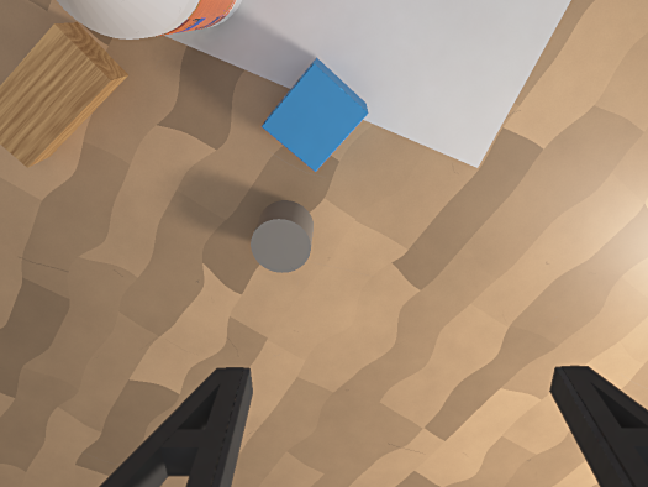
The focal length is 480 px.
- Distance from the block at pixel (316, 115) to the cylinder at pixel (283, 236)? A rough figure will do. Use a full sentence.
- The real-world distance between the cylinder at pixel (283, 236) and the block at pixel (316, 115) is approximately 8 centimeters.
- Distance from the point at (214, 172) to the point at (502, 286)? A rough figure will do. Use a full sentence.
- The real-world distance between the point at (502, 286) and the point at (214, 172) is approximately 23 centimeters.
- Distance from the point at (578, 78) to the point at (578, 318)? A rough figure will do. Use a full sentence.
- The real-world distance between the point at (578, 318) and the point at (578, 78) is approximately 19 centimeters.
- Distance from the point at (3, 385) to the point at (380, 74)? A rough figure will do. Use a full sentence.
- The real-world distance between the point at (380, 74) and the point at (3, 385) is approximately 41 centimeters.
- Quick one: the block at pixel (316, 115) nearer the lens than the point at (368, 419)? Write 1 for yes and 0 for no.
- 1
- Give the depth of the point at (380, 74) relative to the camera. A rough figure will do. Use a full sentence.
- The point at (380, 74) sits 30 centimeters from the camera.
